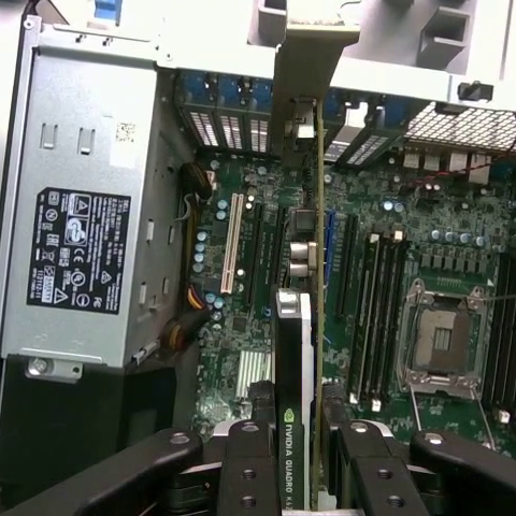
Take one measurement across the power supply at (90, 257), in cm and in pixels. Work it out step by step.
Real size ≈ 17.4 cm
Endpoints: (81, 373), (108, 53)
Apparent size = √((108 − 81)² + (373 − 53)²) = 321 px
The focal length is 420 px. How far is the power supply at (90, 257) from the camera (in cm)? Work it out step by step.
Depth = focal length × real size / apparent size = 420 × 17.4 / 321 = 22.8 cm
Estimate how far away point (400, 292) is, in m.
0.378
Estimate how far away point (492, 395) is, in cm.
38.1
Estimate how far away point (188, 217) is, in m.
0.353
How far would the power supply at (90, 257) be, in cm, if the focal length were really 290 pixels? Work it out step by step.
Depth = focal length × real size / apparent size = 290 × 17.4 / 321 = 15.7 cm
